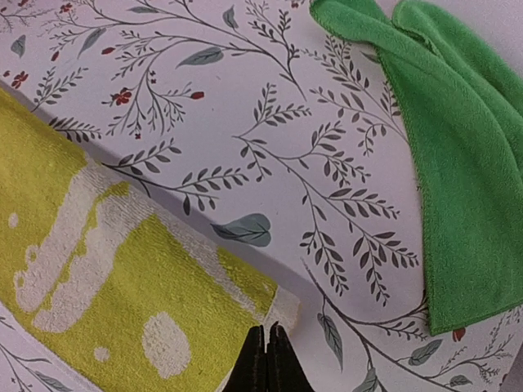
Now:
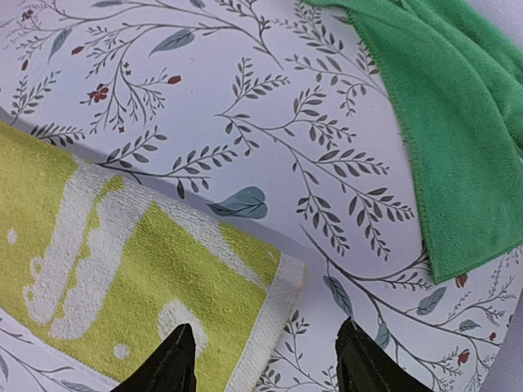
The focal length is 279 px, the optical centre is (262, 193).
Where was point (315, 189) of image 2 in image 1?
[321, 224]
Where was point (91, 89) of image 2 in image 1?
[114, 91]
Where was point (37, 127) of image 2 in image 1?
[57, 119]
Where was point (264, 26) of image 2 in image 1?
[293, 55]
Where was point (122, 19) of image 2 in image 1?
[156, 27]
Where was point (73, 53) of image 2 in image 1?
[103, 53]
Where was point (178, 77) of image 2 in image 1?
[201, 94]
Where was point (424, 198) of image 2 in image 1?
[431, 247]
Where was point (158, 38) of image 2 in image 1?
[188, 52]
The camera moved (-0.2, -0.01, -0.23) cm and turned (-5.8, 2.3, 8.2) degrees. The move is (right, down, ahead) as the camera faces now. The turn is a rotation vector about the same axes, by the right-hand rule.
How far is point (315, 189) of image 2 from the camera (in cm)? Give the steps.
Same point in image 1: (321, 224)
Lens distortion: small
Corrected for the turn = (321, 224) rotated by (5.8, -2.3, -8.2) degrees = (311, 188)
Parallax in x = 311 - 315 = -4 px, too small to triangulate
Depth by eye ~ 16.1 cm
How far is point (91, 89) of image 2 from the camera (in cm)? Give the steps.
Same point in image 1: (114, 91)
Lens distortion: too large to triangulate
Depth by eye ~ 14.9 cm
